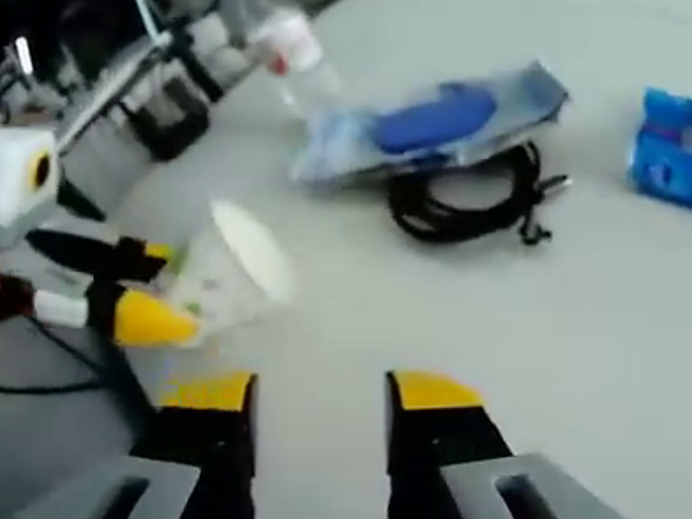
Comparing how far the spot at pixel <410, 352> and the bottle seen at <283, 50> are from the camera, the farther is the bottle seen at <283, 50>.
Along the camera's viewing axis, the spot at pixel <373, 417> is 178 mm out.
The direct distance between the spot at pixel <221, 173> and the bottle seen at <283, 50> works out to 159 mm.
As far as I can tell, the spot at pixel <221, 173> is 395 mm from the camera.
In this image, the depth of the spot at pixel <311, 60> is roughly 320 mm.
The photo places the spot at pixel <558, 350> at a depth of 156 mm.
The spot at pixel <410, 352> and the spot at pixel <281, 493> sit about 102 mm from each other.
